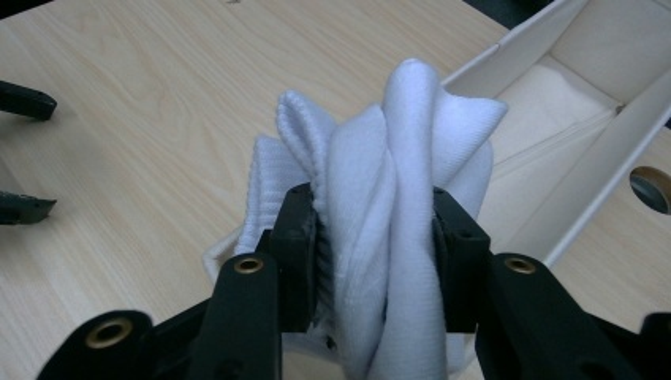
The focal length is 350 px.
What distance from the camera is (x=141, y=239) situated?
247 mm

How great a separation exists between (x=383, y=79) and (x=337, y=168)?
27.0 cm

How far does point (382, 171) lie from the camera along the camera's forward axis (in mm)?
90

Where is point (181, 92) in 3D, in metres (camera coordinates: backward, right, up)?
(-0.311, -0.140, 0.088)

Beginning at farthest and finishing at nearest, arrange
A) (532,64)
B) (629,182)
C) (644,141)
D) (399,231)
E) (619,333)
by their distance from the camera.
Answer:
(532,64)
(629,182)
(644,141)
(399,231)
(619,333)

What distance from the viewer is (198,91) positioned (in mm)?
314

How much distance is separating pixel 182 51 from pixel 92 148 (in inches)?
4.96

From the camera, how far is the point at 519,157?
0.300 metres

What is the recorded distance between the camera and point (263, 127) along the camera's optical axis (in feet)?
0.985

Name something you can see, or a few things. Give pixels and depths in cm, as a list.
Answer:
- side wall (600,51): 32.7 cm
- bunched white cloth (388,197): 8.6 cm

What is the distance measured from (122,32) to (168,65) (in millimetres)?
69

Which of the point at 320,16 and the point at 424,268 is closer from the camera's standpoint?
the point at 424,268

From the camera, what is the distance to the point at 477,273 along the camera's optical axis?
0.247ft

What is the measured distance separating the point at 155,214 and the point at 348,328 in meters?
0.225

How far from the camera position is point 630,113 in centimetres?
28.3

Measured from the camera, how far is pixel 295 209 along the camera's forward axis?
89 mm

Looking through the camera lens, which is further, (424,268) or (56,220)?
(56,220)

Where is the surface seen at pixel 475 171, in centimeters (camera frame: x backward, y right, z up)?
(-13.3, 5.4, 0.7)
